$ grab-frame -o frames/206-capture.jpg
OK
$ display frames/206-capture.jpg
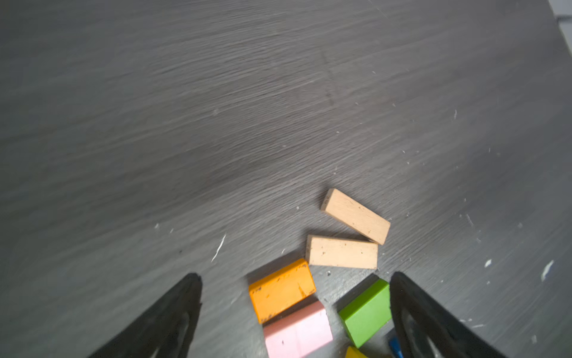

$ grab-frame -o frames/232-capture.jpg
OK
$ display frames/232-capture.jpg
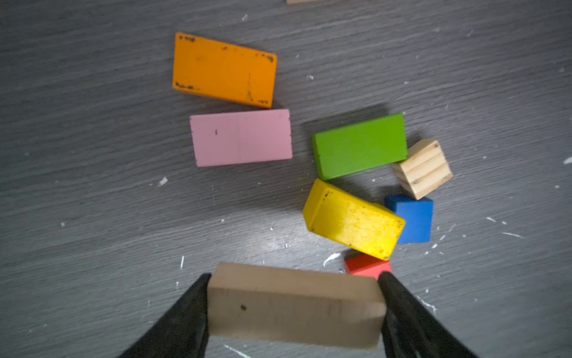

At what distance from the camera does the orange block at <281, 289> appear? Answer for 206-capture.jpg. approximately 18.2 cm
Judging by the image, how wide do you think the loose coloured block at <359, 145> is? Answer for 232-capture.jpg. approximately 2.9 cm
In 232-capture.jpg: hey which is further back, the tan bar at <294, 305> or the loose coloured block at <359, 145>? the loose coloured block
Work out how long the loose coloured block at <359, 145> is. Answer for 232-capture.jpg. approximately 6.1 cm
